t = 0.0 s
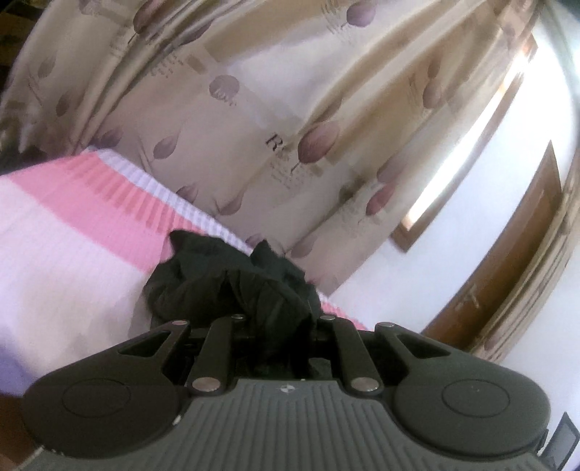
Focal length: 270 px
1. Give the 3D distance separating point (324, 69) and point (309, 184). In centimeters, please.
35.1 centimetres
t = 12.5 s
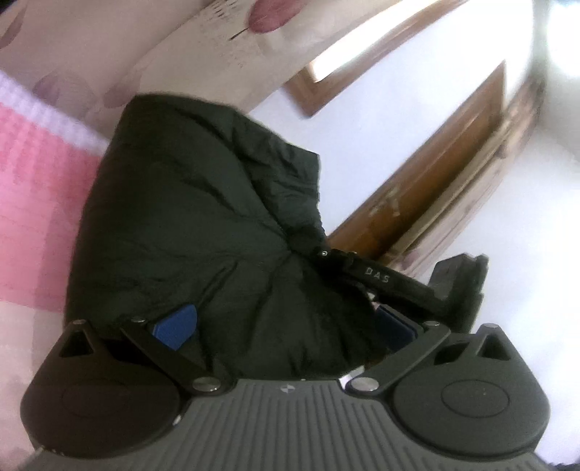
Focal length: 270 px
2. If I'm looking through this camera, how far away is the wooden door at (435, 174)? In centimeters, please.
109.8 centimetres
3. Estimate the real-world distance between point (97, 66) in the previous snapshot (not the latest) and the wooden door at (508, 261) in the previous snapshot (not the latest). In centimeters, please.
186.4 centimetres
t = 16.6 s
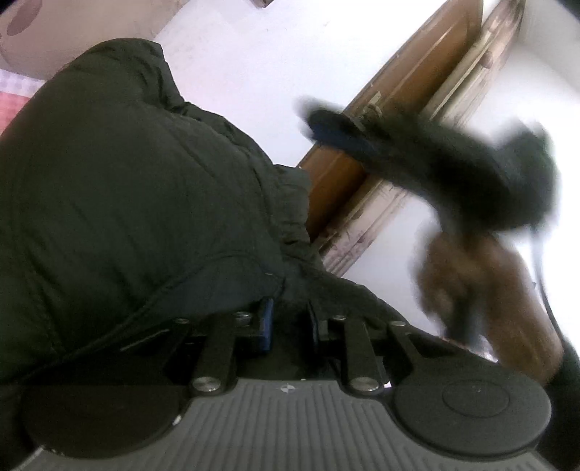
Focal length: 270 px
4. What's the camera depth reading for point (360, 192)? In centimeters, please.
114.7 centimetres
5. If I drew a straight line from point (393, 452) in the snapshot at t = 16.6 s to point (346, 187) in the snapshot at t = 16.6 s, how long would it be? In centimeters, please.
115.8 centimetres
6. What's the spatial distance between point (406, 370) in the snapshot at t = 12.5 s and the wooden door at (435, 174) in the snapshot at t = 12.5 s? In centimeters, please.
128.3 centimetres
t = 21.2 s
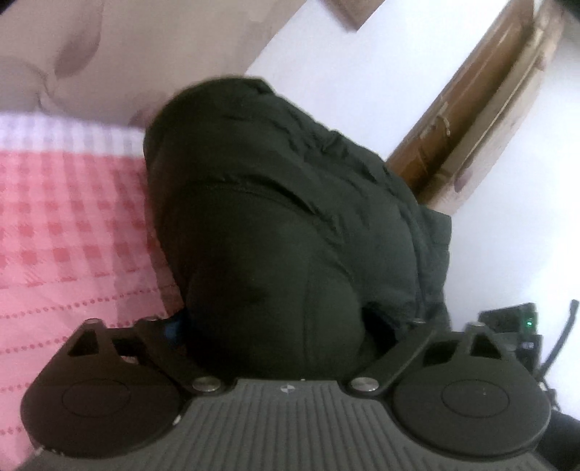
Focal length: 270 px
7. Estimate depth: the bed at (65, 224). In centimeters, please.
14.3 centimetres
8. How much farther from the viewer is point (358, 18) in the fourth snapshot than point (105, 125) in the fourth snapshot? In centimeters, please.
6.7 centimetres
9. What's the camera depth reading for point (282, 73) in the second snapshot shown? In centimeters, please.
44.9 centimetres
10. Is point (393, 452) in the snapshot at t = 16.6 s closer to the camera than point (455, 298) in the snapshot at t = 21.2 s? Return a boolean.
true
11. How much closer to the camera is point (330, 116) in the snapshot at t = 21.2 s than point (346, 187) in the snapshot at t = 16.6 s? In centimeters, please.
64.7 centimetres
